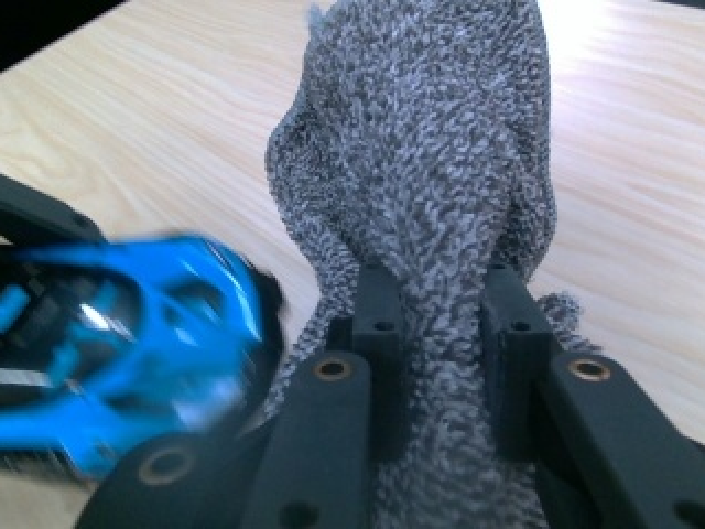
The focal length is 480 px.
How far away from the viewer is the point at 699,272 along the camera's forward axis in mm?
198

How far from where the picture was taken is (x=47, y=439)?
10.8cm

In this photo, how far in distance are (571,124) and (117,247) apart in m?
0.241

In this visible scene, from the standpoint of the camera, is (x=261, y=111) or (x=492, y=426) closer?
(x=492, y=426)

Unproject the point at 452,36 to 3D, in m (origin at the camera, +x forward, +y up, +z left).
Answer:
(0.104, 0.050, -0.022)

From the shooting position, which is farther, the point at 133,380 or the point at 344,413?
the point at 133,380

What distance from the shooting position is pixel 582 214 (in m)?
0.229

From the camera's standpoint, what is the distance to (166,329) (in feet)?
0.395

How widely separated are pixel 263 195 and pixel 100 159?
0.456 ft

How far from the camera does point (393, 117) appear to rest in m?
0.101

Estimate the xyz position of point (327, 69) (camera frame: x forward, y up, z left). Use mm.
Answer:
(113, 46, 6)

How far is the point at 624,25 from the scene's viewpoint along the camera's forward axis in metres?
0.306

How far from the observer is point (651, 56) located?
284 millimetres

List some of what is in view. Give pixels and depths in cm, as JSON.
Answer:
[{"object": "car", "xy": [89, 340], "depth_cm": 12.2}, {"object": "cloth", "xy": [430, 166], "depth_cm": 9.4}]

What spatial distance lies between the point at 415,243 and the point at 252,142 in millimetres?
249

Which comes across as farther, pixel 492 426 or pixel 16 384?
pixel 16 384

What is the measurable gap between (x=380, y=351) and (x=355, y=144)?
0.054m

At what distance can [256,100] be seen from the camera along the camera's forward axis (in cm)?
34.4
